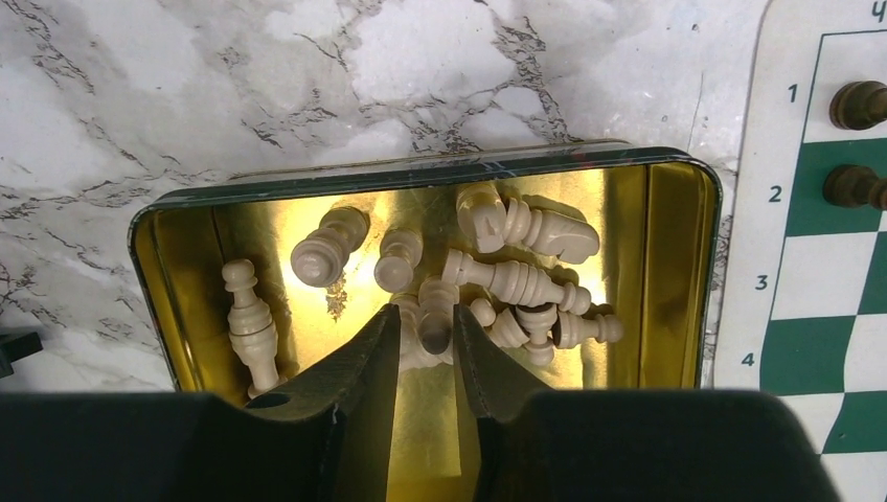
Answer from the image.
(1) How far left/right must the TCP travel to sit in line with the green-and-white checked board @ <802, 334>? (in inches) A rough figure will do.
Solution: Right 6 in
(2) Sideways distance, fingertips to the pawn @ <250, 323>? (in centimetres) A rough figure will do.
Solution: Left 7 cm
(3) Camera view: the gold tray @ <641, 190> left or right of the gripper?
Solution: Right
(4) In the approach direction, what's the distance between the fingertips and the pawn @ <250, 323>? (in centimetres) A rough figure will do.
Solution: 1 cm
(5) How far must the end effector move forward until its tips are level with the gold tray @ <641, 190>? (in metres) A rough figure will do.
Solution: 0.05 m
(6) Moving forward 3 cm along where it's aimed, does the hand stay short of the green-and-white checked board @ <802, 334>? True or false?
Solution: False
